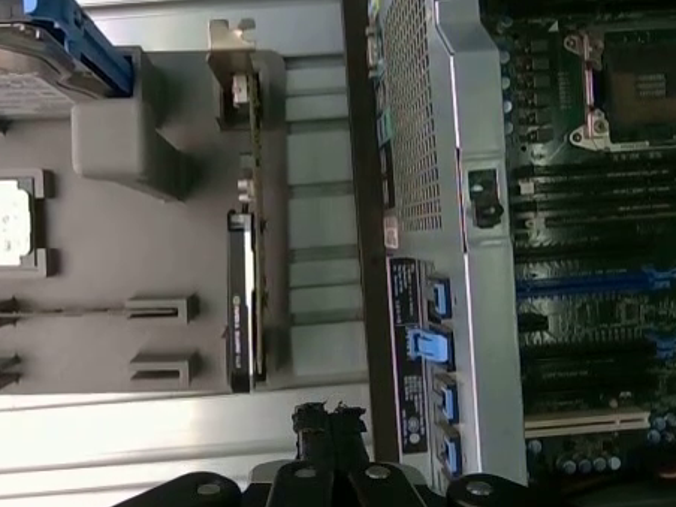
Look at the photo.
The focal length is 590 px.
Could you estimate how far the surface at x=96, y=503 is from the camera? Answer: 363 millimetres
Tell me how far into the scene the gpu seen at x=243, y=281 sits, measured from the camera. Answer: 285 millimetres
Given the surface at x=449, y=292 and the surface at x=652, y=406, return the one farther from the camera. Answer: the surface at x=652, y=406
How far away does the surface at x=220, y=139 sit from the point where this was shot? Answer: 355 millimetres
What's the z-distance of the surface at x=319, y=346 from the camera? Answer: 371 millimetres
